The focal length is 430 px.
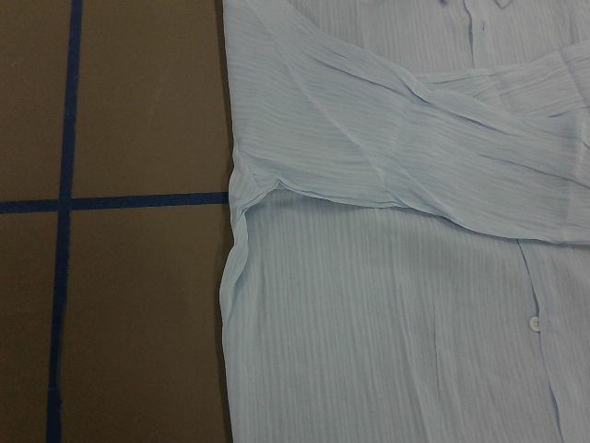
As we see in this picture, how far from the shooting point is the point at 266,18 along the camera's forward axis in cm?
40.8

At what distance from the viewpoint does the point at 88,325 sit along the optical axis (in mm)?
311

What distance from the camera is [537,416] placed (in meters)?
0.336

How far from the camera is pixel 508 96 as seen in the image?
0.420 m

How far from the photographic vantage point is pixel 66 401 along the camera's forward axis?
0.970ft

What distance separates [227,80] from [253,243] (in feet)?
0.500

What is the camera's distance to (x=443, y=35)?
43.3 cm

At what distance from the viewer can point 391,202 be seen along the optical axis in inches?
14.47

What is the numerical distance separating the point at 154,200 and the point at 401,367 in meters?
0.235

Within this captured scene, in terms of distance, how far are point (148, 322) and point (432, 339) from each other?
0.220 m

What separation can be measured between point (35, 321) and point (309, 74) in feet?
0.992

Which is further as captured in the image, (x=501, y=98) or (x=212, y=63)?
(x=501, y=98)

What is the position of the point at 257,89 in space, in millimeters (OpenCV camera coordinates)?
(-34, -120, 385)

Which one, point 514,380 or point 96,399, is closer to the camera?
point 96,399

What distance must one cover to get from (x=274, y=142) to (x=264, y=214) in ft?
0.217

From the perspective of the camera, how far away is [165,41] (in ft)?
1.274

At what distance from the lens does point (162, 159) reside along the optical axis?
35.5 cm

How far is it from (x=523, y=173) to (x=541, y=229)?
0.054 meters

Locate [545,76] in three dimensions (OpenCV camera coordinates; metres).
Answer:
(0.254, -0.150, 0.435)

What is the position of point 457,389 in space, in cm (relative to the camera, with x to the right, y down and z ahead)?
(12.6, 12.8, 33.3)

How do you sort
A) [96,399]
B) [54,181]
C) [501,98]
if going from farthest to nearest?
[501,98] > [54,181] > [96,399]

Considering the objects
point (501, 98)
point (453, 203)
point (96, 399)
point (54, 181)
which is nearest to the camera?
point (96, 399)
